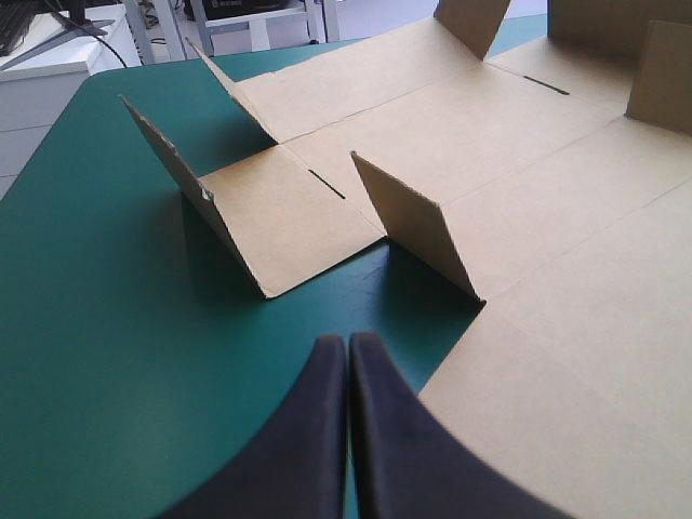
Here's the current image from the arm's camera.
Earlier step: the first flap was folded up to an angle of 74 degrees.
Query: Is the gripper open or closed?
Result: It looks closed.
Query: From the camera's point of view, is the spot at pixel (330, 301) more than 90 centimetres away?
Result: no
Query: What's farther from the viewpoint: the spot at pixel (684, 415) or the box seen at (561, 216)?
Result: the box seen at (561, 216)
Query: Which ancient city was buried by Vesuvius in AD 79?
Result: Pompeii was buried by the eruption of Mount Vesuvius in AD 79.
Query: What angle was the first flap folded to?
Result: The first flap was folded to 74 degrees.
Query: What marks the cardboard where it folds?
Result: Straight crease lines run across the cardboard where it folds.
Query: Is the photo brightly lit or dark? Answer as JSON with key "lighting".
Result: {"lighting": "bright"}
